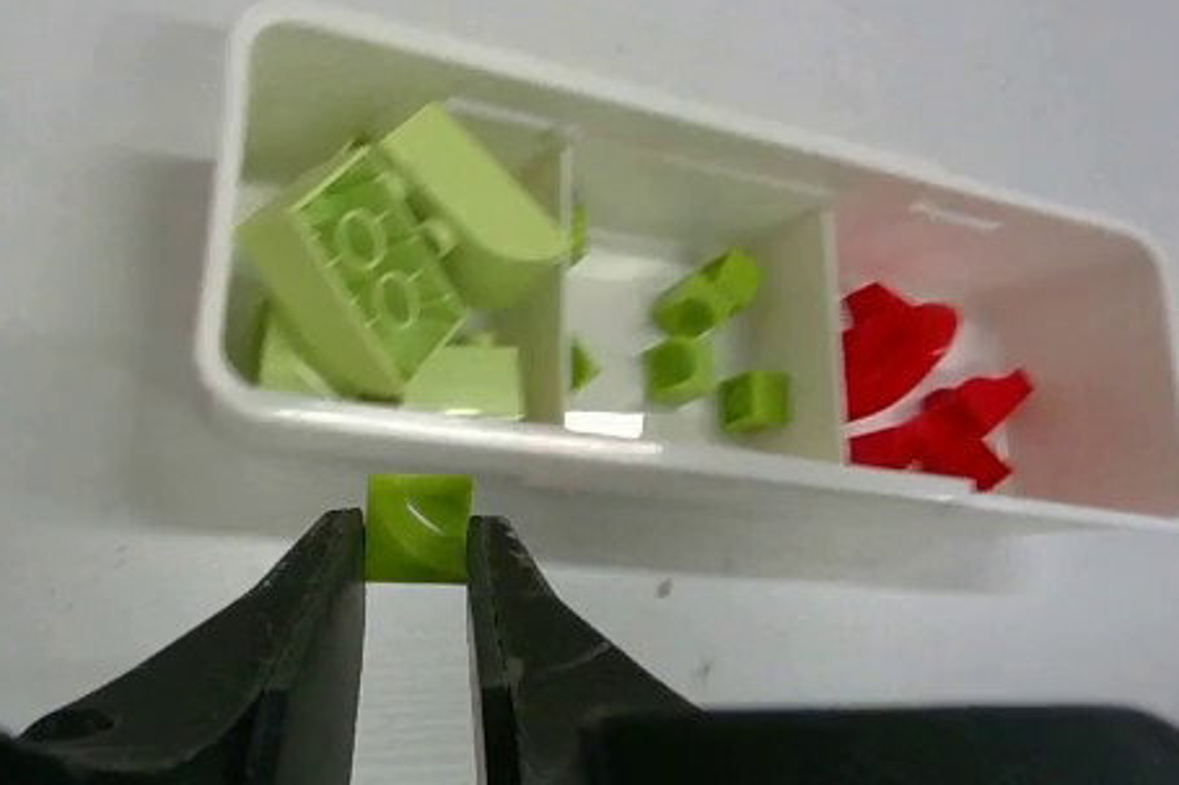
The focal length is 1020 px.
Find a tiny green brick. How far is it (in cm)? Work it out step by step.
Pixel: (752, 397)
Endpoints: (722, 405), (789, 398)
Apparent size = sqrt((789 - 722)^2 + (405 - 398)^2) = 67 px
True size ≈ 1.9 cm
Depth = focal length * true size / apparent size = 1020 * 1.9 / 67 = 28.9 cm
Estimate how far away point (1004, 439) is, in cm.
35.7
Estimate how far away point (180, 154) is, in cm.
27.1
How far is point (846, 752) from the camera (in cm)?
3.3
